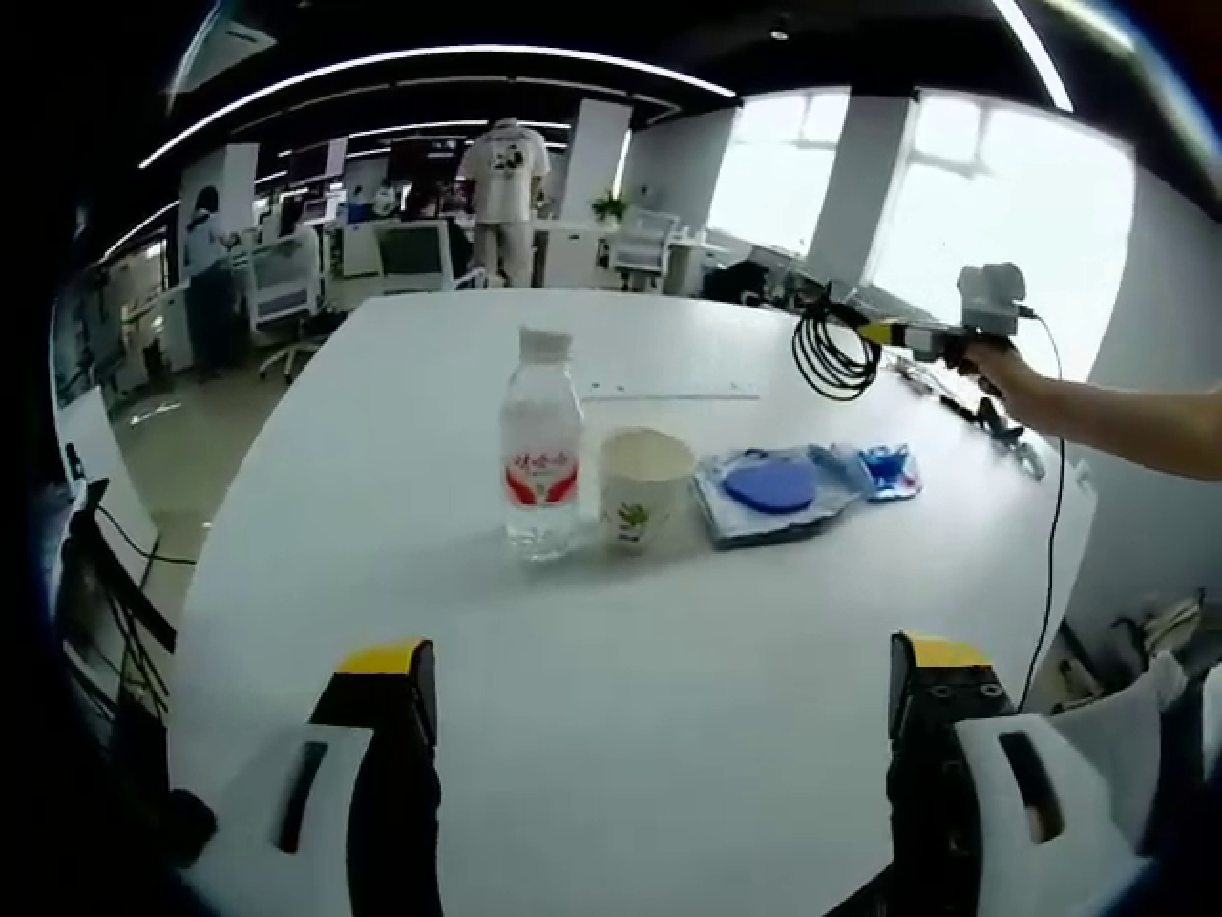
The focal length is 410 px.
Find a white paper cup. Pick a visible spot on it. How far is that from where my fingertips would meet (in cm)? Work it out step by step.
Where the fingertips would meet: pixel (642, 626), depth ≈ 12.4 cm
White paper cup: pixel (646, 467), depth ≈ 30.5 cm
Ahead = object depth − fingertip depth = 30.5 − 12.4 = 18.1 cm
Right of the fingertips ≈ -0.1 cm
Down from the fingertips ≈ -5.3 cm
Distance = √(ahead² + right² + down²) = √(18.1² + (-0.1)² + (-5.3)²) = 18.9 cm
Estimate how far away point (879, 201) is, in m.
2.019
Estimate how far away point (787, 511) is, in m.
0.381
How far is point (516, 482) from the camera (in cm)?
24.3
